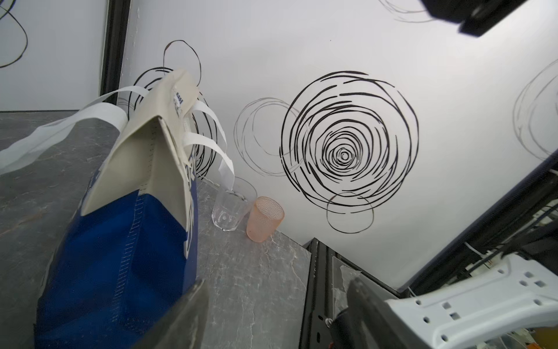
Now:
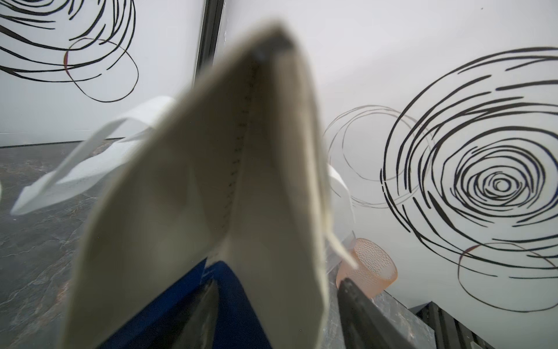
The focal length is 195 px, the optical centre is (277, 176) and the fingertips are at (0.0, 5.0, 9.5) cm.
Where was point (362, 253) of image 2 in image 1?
[261, 205]
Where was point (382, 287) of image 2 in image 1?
[275, 225]
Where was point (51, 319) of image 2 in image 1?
out of view
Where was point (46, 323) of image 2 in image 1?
out of view
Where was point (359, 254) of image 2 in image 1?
[258, 206]
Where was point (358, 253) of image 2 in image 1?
[258, 205]
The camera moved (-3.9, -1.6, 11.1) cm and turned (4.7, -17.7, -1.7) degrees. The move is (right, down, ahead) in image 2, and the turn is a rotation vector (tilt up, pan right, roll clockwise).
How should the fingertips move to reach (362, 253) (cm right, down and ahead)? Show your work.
Match in image 1: (261, 205)
Lens distortion: small
Without the rotation = (261, 205) rotated by (-4.7, 17.7, 1.7) degrees = (321, 223)
Disparity in x = 321 - 362 = -41 px
Pixels from centre = 321 - 277 = 44 px
Depth = (focal length * move right - pixels from centre * move ahead) / disparity = (195 * (-3.9) - 44 * 11.1) / (-41) = (-760.5 - 488.4) / (-41) = -1248.9 / (-41) = 30.5 cm
Right of the camera ≈ 13.4 cm
Down from the camera ≈ 11.3 cm
From the fingertips = (right, down, depth) - fingertips = (13.4, 11.3, 30.5) - (0.0, 5.0, 9.5) = (13.4, 6.3, 21.0) cm
If I closed now, would that point be between the fingertips? no
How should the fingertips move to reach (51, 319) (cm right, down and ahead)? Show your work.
Match in image 1: out of view, so can't triangulate
Depth by eye ≈ 18.6 cm
Right of the camera ≈ -21.7 cm
Down from the camera ≈ 12.8 cm
From the fingertips = (right, down, depth) - fingertips = (-21.7, 12.8, 18.6) - (0.0, 5.0, 9.5) = (-21.7, 7.8, 9.1) cm
If I closed now, would that point be between the fingertips? no
